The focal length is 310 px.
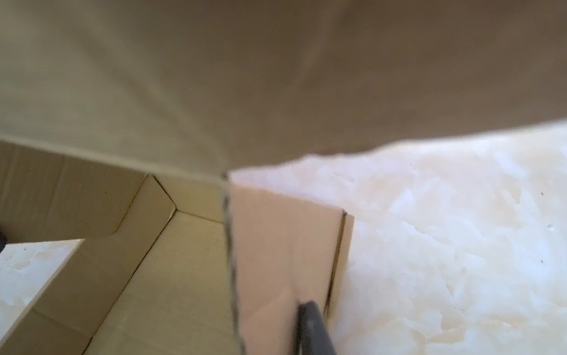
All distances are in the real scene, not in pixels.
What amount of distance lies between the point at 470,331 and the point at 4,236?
250 millimetres

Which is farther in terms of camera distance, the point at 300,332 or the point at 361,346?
the point at 361,346

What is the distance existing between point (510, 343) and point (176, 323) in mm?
207

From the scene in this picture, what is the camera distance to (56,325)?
19.7 cm

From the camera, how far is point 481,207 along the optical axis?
0.23 metres

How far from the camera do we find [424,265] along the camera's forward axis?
0.696 ft

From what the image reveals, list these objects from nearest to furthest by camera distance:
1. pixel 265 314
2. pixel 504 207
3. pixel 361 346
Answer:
pixel 265 314, pixel 361 346, pixel 504 207

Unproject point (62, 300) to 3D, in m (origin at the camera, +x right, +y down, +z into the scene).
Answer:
(-0.133, 0.068, 0.197)

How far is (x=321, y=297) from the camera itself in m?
0.13

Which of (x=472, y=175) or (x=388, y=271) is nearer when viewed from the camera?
(x=388, y=271)

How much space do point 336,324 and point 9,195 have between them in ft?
0.61

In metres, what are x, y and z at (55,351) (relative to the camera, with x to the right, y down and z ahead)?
(-0.138, 0.097, 0.201)

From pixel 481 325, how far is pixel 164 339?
0.658ft

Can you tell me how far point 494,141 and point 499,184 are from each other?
0.127 feet

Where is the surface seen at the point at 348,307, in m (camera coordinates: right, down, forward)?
(0.042, 0.077, 0.207)

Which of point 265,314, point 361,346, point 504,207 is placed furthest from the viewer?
point 504,207

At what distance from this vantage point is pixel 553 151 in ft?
0.78

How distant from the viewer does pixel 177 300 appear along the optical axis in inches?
9.15

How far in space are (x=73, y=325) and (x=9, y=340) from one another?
34 millimetres

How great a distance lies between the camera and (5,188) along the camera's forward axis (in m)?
0.14

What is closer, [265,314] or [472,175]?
[265,314]

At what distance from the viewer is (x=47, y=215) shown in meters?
0.16

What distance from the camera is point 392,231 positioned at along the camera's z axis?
0.23 meters
